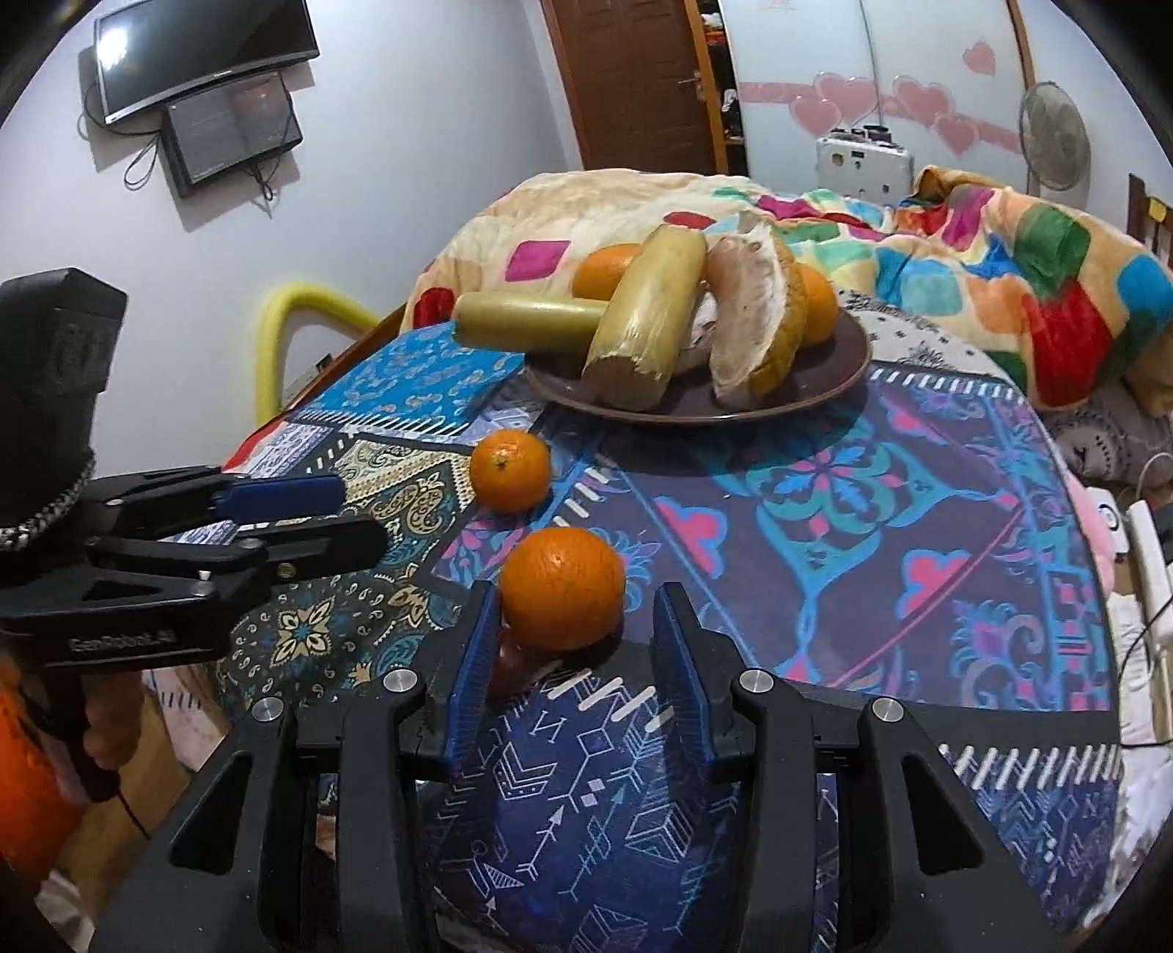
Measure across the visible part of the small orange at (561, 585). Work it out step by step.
True size ≈ 3.4 cm
Opposite edges: (561, 527), (561, 650)
Size in the image = 650 − 527 = 123 px
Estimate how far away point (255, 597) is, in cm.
10.1
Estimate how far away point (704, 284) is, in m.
0.216
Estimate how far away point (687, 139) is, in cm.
191.3
